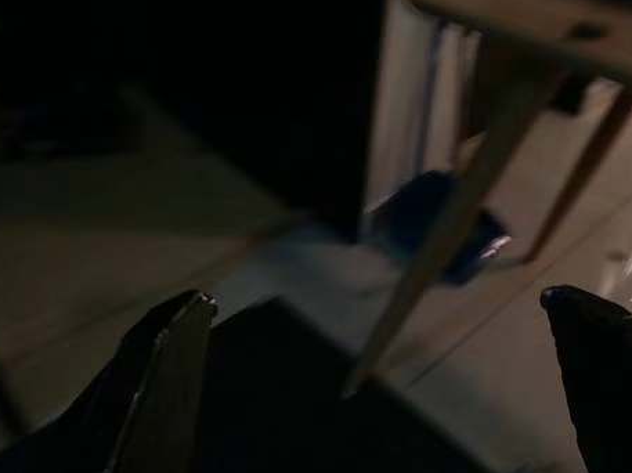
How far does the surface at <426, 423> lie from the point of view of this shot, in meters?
1.004
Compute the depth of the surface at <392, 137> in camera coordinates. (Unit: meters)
1.271
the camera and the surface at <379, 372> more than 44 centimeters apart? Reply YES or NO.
YES.
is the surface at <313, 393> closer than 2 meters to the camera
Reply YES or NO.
YES.
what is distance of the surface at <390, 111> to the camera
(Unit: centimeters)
122.0
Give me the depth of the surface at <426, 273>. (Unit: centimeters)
84.1
